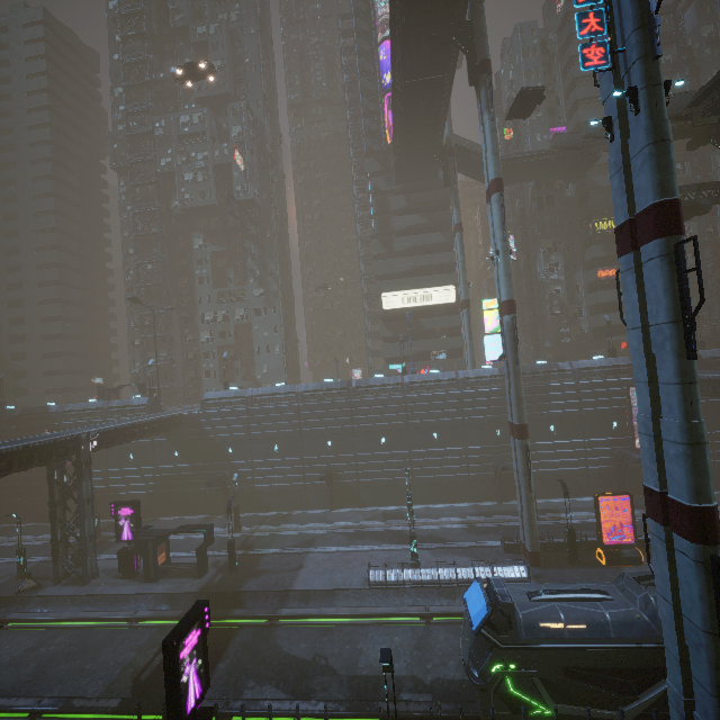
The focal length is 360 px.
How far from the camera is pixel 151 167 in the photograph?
62188mm

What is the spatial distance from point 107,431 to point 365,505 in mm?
25965

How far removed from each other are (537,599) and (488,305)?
18.5 metres

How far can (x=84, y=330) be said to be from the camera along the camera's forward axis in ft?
211

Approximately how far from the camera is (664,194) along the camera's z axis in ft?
35.1

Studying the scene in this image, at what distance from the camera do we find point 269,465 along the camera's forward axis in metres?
40.8

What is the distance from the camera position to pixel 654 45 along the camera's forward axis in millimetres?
10648

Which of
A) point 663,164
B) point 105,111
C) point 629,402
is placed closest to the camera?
point 663,164

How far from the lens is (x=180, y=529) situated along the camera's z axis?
28.5m

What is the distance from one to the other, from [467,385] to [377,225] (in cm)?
2708

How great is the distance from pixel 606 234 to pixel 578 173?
8.61 meters

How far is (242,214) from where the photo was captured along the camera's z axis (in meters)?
56.9

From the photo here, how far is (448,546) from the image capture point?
2970 centimetres

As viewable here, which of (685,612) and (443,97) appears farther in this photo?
(443,97)

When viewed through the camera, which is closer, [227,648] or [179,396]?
[227,648]

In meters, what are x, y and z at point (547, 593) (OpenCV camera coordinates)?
(8.24, 10.27, 15.84)

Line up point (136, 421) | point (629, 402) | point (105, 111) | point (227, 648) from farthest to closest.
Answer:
point (105, 111) → point (629, 402) → point (136, 421) → point (227, 648)

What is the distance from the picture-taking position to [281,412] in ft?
134

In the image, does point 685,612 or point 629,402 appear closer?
point 685,612

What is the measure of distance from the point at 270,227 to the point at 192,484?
38418 millimetres

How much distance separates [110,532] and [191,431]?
1300cm

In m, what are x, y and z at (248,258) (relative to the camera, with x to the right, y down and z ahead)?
(-17.62, -16.02, 56.66)

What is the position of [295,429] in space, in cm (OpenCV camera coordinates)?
(-732, 783, 4075)
